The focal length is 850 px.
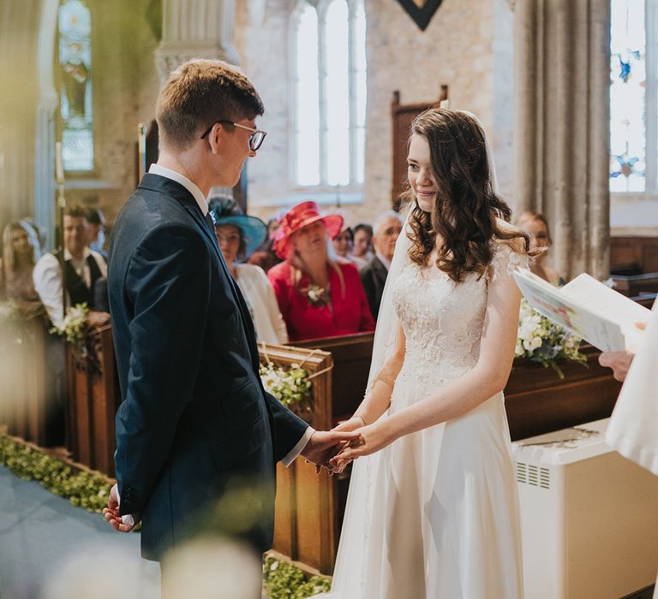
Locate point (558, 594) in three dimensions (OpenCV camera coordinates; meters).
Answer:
(0.88, 1.13, 3.27)

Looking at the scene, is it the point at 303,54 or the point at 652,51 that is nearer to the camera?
the point at 652,51

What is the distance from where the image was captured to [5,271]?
22.1ft

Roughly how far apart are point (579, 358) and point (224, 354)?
247cm

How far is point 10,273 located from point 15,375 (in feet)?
2.79

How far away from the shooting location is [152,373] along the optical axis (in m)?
1.75

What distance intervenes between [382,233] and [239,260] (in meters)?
1.23

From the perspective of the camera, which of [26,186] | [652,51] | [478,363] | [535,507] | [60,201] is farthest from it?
[652,51]

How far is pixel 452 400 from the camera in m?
2.29

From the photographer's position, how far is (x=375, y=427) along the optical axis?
2334 mm

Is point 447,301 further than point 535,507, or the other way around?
point 535,507

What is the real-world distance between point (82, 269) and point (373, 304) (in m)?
2.25

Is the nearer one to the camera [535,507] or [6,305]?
[535,507]

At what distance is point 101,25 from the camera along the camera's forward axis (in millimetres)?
8430

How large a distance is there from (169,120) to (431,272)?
895 millimetres

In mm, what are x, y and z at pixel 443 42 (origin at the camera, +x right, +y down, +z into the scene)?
(1754, -3948, 13109)

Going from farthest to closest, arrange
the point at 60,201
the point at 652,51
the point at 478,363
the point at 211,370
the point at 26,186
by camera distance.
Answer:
1. the point at 652,51
2. the point at 26,186
3. the point at 60,201
4. the point at 478,363
5. the point at 211,370

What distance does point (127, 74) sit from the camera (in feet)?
27.1

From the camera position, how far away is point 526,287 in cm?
186

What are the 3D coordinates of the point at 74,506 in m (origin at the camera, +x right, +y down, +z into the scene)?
(-1.48, 1.20, 4.96)

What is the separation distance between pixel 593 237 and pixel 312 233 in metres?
2.98

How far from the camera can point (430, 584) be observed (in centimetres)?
236

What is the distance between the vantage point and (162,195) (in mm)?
1884
